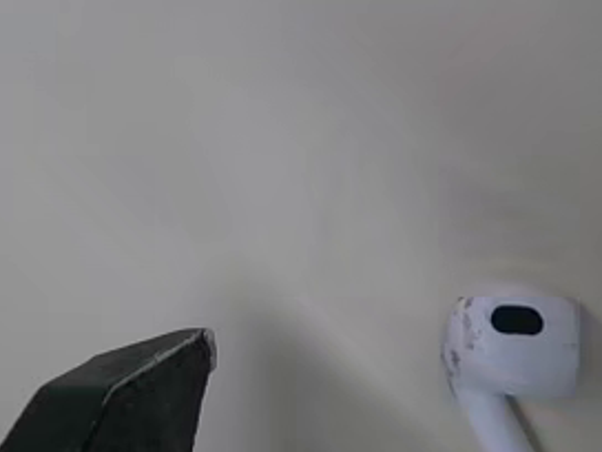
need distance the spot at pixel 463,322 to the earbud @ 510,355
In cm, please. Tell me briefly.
I get 0.8 cm.
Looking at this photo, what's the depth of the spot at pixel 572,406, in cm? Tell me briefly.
11.6 cm.
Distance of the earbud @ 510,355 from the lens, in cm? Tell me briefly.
It's roughly 11.5 cm from the lens.
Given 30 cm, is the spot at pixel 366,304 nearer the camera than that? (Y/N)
Y.
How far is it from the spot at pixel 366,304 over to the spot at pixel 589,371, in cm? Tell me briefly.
Somewhere around 3.3 cm.
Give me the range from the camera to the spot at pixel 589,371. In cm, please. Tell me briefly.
It's 11.5 cm away.
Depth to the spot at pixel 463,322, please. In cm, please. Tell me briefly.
11.8 cm, roughly.
